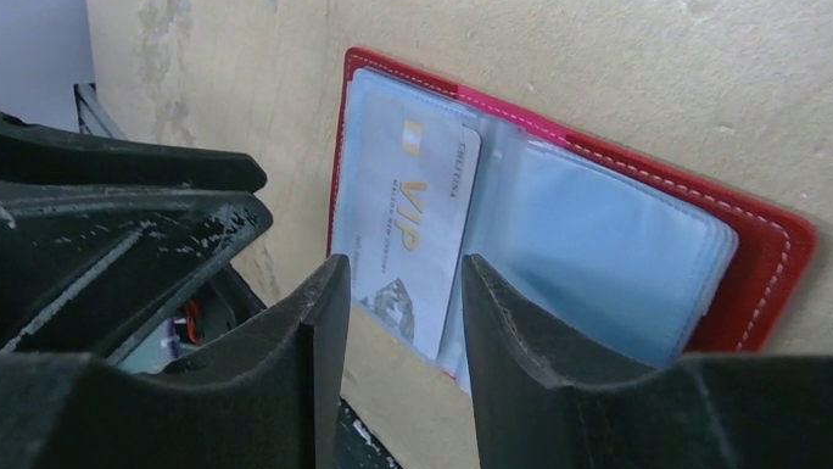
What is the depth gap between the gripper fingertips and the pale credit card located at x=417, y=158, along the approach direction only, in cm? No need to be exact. 4 cm
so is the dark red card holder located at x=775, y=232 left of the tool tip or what No
